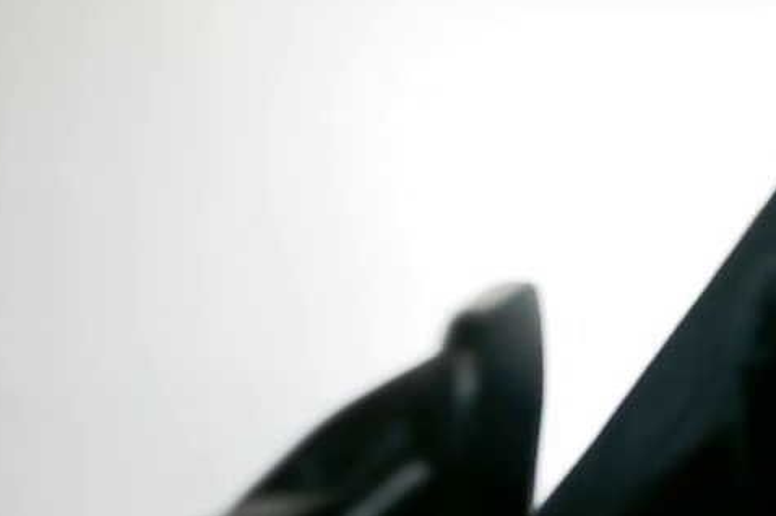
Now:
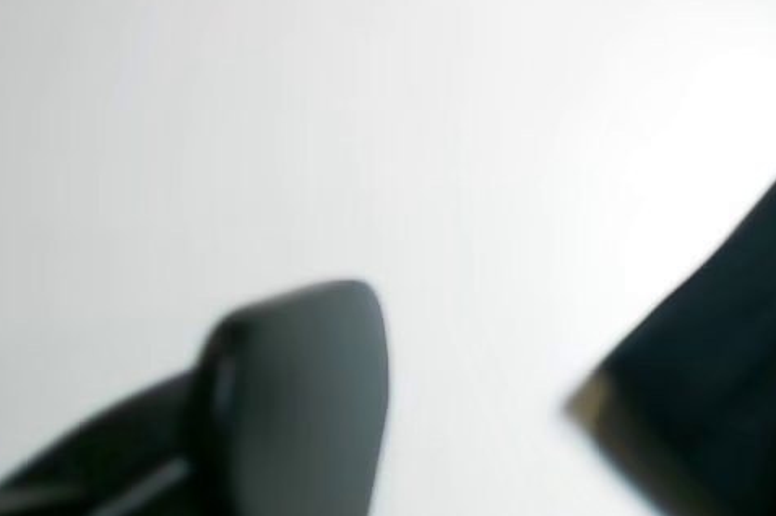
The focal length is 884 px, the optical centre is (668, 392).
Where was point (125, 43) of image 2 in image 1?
out of view
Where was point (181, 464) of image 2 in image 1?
on the gripper
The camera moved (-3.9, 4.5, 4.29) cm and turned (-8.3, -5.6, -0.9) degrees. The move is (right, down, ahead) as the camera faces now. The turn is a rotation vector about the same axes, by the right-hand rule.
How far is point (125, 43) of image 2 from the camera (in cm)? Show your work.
Same point in image 1: out of view, so can't triangulate
Depth ≈ 14.7 cm
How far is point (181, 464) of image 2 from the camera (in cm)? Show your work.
Same point in image 1: it moves with the camera, so can't triangulate
Depth ≈ 7.2 cm
